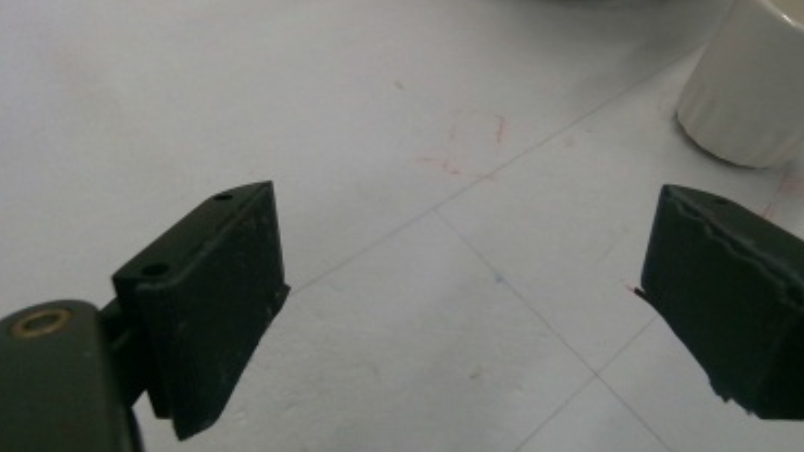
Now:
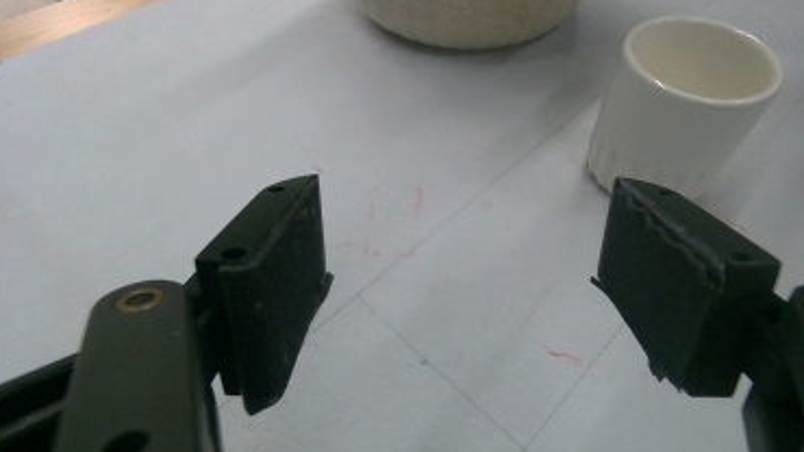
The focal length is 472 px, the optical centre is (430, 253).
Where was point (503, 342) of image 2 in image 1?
[579, 271]
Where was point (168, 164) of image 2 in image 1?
[249, 61]
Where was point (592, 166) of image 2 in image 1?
[682, 116]
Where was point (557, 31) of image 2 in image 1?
out of view
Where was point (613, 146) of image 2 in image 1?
[715, 92]
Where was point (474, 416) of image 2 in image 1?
[548, 336]
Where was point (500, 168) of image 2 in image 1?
[585, 108]
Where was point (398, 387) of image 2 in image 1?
[472, 299]
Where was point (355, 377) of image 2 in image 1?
[429, 283]
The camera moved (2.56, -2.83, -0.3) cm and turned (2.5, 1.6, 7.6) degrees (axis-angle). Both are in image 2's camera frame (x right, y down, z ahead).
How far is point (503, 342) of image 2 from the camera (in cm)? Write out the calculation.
Same point in image 1: (579, 271)
Lens distortion: small
Without the rotation = (579, 271) rotated by (-2.5, -1.6, -7.6) degrees = (567, 272)
Shift in y = 272 - 342 = -70 px
Pixels from centre = 272 - 253 = 19 px
Depth = (focal length · move down - pixels from centre · move ahead) / shift = (472 · (-2.83) - 19 · (-0.3)) / (-70) = (-1335.76 - (-5.7)) / (-70) = -1330.06 / (-70) = 19.0 cm
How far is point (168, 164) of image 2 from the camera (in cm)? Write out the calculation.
Same point in image 1: (249, 61)
Lens distortion: small
Without the rotation = (249, 61) rotated by (-2.5, -1.6, -7.6) degrees = (214, 109)
Shift in y = 109 - 164 = -55 px
Pixels from centre = 109 - 253 = -144 px
Depth = (focal length · move down - pixels from centre · move ahead) / shift = (472 · (-2.83) - (-144) · (-0.3)) / (-55) = (-1335.76 - 43.2) / (-55) = -1378.96 / (-55) = 25.1 cm
